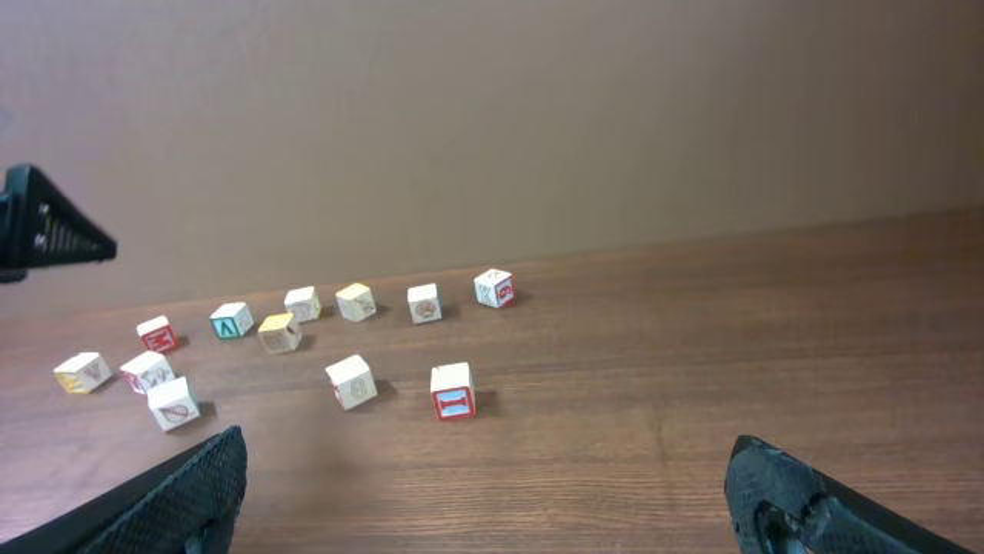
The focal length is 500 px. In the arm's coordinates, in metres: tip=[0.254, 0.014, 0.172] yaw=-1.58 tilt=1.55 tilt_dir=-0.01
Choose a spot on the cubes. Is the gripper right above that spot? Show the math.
Cubes: pixel (452, 391)
Where the gripper would land: below the image
Error right in the image ≈ -0.051 m
Error up in the image ≈ 0.230 m
Image right, in the arm's axes = (cos(yaw), sin(yaw)) = (cos(-1.58), sin(-1.58)) = (-0.009, -1.000)
Image up, in the arm's axes = (-sin(yaw), cos(yaw)) = (1.000, -0.009)
Move = error right × image right + error up × image up = -0.051 × (-0.009, -1.000) + 0.230 × (1.000, -0.009) = (0.230, 0.049) m
New position = tip + move = (0.254, 0.014) + (0.230, 0.049) = (0.484, 0.063) m
Distance to move = √(0.230² + 0.049²) = 0.235 m
Lined up (within 0.02 m)? 0.235 ≥ 0.02, so no
